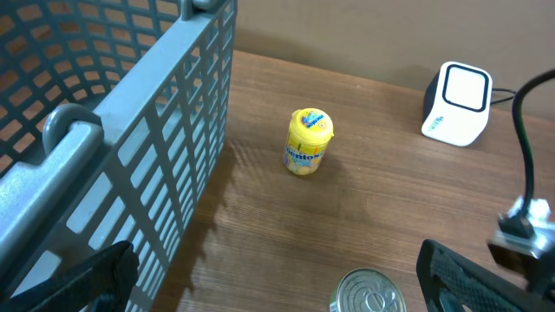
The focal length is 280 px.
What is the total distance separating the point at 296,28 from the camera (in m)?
0.550

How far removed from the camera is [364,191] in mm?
417

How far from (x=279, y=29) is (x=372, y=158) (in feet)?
1.031

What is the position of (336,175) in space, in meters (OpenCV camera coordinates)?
(0.089, 0.029, 0.430)

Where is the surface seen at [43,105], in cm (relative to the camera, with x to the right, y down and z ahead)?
(-30.4, -6.7, 36.1)

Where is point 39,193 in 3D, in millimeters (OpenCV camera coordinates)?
(-62, 10, 73)

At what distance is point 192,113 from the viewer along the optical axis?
22.4cm

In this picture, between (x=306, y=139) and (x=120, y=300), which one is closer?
(x=120, y=300)

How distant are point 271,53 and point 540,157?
1.782ft

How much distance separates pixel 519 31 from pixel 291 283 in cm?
55.5

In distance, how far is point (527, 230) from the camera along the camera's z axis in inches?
9.29

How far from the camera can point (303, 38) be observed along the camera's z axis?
0.563 m

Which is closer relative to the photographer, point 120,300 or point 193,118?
point 120,300

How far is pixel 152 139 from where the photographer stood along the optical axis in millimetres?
160

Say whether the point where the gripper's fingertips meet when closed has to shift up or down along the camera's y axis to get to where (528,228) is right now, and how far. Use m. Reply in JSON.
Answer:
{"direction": "down", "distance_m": 0.027}

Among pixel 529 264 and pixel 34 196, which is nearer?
pixel 34 196

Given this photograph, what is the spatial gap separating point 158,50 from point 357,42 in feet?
1.641

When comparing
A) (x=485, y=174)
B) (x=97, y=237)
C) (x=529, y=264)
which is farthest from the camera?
(x=485, y=174)

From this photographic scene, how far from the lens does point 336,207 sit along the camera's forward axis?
1.303ft

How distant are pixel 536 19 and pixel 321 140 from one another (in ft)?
1.413

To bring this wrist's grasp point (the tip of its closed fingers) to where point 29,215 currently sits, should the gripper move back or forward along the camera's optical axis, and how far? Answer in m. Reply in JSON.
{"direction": "back", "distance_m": 0.025}

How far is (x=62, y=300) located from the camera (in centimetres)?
6.5

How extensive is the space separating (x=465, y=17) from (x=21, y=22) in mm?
634

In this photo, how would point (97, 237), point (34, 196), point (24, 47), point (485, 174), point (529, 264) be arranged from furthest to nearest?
point (485, 174) → point (24, 47) → point (529, 264) → point (97, 237) → point (34, 196)

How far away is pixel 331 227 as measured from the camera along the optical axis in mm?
378

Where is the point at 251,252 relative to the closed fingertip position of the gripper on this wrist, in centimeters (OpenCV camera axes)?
(-3.2, 8.5, 25.2)

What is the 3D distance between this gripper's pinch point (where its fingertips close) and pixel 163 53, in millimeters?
100
